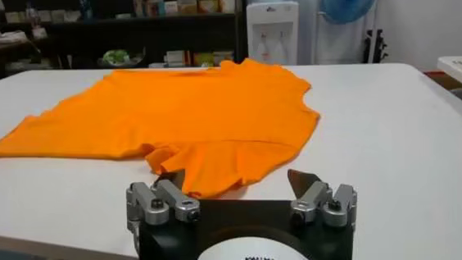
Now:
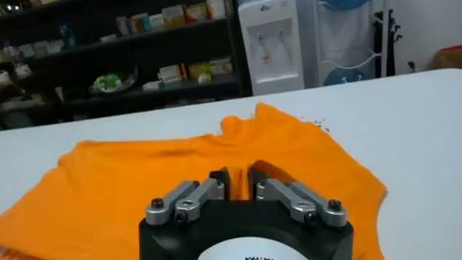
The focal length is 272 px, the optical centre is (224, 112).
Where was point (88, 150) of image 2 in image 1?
[115, 86]
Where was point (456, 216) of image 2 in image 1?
[366, 131]
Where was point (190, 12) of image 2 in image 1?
[203, 4]
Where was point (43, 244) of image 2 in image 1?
[88, 128]
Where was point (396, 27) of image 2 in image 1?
[383, 46]
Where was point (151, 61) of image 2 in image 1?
[160, 44]
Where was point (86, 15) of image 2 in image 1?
out of view
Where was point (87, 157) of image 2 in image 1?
[114, 90]
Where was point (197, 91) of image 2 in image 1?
hidden
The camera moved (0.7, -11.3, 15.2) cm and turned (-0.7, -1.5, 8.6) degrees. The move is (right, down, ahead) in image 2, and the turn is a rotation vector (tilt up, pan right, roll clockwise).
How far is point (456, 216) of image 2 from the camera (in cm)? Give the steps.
Same point in image 1: (366, 131)
Lens distortion: small
Corrected for the turn = (366, 131) rotated by (0.7, 1.5, -8.6) degrees = (376, 106)
Disparity in y = 106 - 216 = -110 px
Pixels from centre = 106 - 112 = -6 px
Depth = (focal length * move down - pixels from centre * move ahead) / disparity = (272 * (-11.3) - (-6) * 15.2) / (-110) = (-3073.6 - (-91.2)) / (-110) = -2982.4 / (-110) = 27.1 cm
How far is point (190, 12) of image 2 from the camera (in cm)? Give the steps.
Same point in image 1: (203, 4)
Lens distortion: small
Corrected for the turn = (203, 4) rotated by (0.7, 1.5, -8.6) degrees = (194, 4)
Disparity in y = 4 - 12 = -8 px, too small to triangulate
Depth by eye ≈ 171.7 cm
